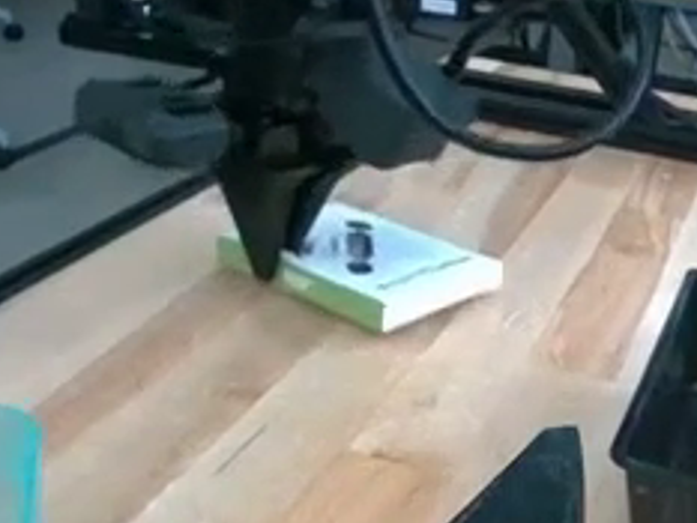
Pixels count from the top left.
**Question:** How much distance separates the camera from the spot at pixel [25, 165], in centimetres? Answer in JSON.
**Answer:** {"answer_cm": 293.6}

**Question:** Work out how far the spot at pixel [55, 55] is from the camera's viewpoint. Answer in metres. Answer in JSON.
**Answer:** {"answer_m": 3.917}

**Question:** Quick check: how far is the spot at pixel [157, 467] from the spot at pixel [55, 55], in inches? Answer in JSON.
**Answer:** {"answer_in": 148.1}

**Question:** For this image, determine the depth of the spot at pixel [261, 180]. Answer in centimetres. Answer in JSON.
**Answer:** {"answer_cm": 45.1}

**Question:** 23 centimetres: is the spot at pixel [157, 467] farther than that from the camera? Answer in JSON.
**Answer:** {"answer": true}

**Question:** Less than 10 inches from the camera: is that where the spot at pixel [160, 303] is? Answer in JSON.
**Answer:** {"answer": false}

